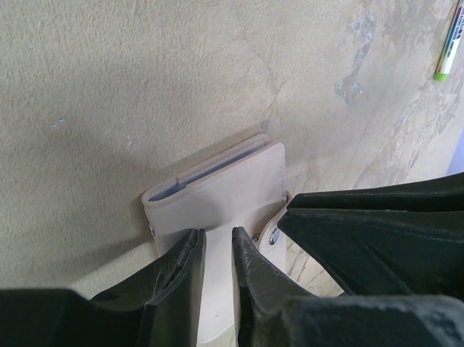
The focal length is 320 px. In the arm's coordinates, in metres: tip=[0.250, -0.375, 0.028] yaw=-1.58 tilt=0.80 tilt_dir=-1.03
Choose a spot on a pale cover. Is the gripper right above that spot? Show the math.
Pale cover: at (219, 189)
Spot straight below the gripper: (208, 227)
Offset right in the image ~ 0.007 m
Offset up in the image ~ 0.019 m
Image right, in the arm's axes = (cos(yaw), sin(yaw)) = (cos(-1.58), sin(-1.58)) = (-0.009, -1.000)
Image up, in the arm's axes = (-sin(yaw), cos(yaw)) = (1.000, -0.009)
Move = offset right * image right + offset up * image up = 0.007 * (-0.009, -1.000) + 0.019 * (1.000, -0.009) = (0.019, -0.007) m
Target = tip + move = (0.250, -0.375) + (0.019, -0.007) = (0.269, -0.382) m
Distance to move = sqrt(0.019**2 + (-0.007)**2) = 0.02025 m
Lined up (within 0.02 m)? 0.02025 >= 0.02, so no
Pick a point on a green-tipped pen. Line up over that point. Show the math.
Green-tipped pen: at (452, 41)
Spot straight below the gripper: (208, 227)
Offset right in the image ~ 0.290 m
Offset up in the image ~ 0.079 m
Image right, in the arm's axes = (cos(yaw), sin(yaw)) = (cos(-1.58), sin(-1.58)) = (-0.009, -1.000)
Image up, in the arm's axes = (-sin(yaw), cos(yaw)) = (1.000, -0.009)
Move = offset right * image right + offset up * image up = 0.290 * (-0.009, -1.000) + 0.079 * (1.000, -0.009) = (0.076, -0.291) m
Target = tip + move = (0.250, -0.375) + (0.076, -0.291) = (0.326, -0.666) m
Distance to move = sqrt(0.076**2 + (-0.291)**2) = 0.301 m
Already lined up (within 0.02 m)? 0.301 >= 0.02, so no
